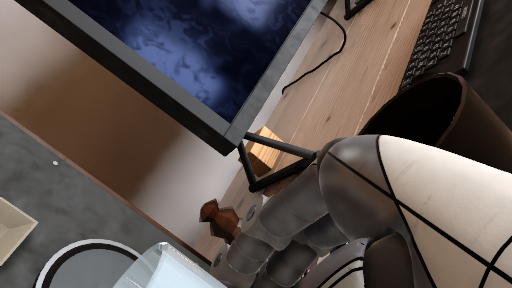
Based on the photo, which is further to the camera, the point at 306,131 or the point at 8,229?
the point at 306,131

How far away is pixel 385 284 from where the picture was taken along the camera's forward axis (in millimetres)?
80

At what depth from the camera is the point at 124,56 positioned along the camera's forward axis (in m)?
0.70

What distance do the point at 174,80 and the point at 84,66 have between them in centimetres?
45.4

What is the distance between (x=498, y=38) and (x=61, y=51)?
36.06 inches

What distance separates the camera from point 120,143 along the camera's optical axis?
3.494 ft

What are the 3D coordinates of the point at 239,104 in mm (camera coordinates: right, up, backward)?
(-28, 68, -777)

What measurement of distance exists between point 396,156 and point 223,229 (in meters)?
0.55

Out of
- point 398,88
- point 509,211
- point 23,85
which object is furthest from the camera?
point 23,85

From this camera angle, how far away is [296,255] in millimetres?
191

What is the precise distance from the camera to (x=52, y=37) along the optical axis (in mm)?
1066

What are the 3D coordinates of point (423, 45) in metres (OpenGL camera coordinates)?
(0.245, 0.144, -0.664)

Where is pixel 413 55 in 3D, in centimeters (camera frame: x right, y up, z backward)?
(23.0, 12.9, -66.4)

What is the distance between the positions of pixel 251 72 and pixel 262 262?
657 mm

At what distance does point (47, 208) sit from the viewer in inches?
20.89

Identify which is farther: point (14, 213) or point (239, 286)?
point (14, 213)

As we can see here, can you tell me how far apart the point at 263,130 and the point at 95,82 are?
1.444ft

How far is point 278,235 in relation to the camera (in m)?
0.17

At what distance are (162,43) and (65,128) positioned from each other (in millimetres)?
396

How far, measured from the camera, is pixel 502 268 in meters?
0.06

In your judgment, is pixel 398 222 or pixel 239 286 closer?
pixel 398 222

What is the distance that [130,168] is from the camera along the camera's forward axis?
1.06m

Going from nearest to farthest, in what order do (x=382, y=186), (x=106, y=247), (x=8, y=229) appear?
(x=382, y=186) < (x=8, y=229) < (x=106, y=247)
